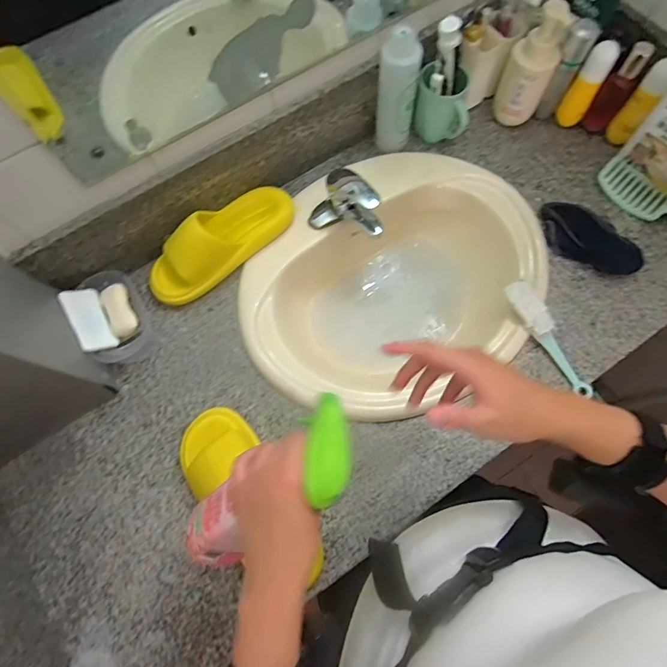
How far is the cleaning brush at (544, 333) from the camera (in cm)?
65.0
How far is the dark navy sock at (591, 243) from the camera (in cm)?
69.4
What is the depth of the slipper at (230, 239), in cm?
69.1
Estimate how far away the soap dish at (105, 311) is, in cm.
67.2
